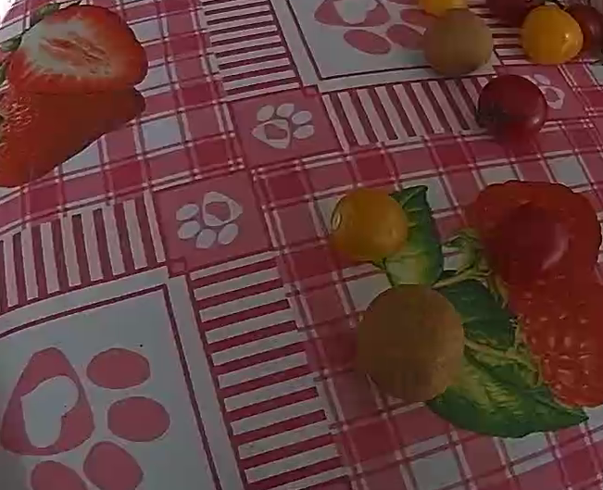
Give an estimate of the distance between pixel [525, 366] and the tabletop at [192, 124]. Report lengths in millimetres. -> ~125 millimeters.
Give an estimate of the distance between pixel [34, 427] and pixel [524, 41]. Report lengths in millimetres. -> ~208 millimeters.
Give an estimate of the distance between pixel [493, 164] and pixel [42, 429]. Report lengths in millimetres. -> ~157 millimeters.
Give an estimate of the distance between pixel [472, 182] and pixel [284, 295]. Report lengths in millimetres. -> ~70 millimeters.
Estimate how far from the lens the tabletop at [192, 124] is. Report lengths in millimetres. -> ~180 millimeters.
